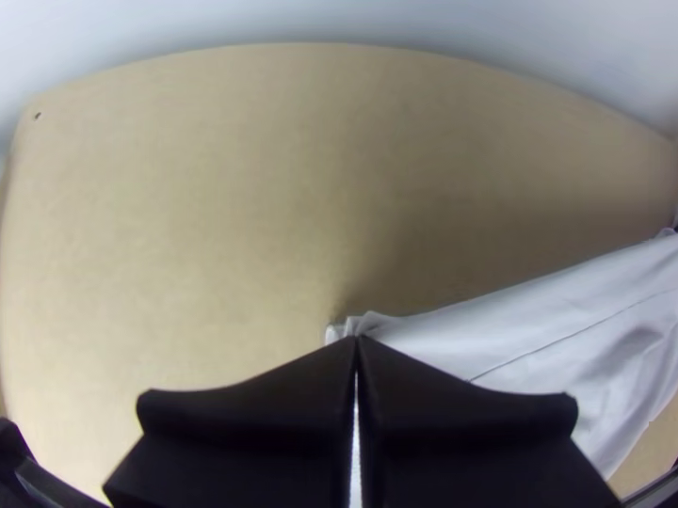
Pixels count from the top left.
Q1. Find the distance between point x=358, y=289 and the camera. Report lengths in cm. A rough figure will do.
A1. 16

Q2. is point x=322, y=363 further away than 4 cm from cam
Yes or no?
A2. Yes

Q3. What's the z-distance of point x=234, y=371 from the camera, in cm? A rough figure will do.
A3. 14

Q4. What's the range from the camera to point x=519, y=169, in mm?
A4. 213

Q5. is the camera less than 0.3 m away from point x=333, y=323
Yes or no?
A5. Yes

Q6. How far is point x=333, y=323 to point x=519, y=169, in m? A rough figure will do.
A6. 0.18

